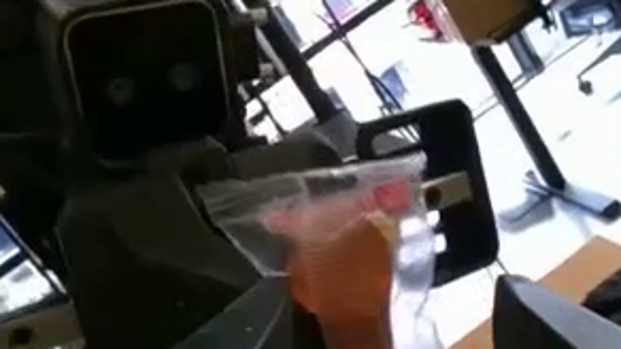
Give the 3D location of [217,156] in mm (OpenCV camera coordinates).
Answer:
(-24, -5, 186)

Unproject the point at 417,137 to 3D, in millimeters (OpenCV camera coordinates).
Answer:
(35, -12, 221)

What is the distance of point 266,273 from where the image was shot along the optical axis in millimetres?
129

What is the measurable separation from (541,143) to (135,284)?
2764 millimetres

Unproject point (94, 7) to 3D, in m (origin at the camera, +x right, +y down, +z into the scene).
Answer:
(-0.057, -0.044, 0.185)

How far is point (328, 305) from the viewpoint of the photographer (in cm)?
11.4

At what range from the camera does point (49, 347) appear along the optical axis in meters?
0.17

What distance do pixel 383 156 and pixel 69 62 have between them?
0.10 meters

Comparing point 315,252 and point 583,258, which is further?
point 583,258

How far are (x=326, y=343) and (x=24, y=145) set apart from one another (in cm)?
16.1

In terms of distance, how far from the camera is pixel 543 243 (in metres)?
2.55

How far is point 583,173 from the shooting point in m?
2.83

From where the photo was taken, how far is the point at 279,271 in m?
0.12

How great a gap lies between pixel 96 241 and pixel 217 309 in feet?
0.12

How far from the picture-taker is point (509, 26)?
7.481 feet

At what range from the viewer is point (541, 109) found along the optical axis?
11.721ft

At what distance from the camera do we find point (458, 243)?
0.22 metres

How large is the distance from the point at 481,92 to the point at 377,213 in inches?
140.84

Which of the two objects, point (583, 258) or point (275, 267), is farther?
point (583, 258)

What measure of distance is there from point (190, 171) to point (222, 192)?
0.046 feet
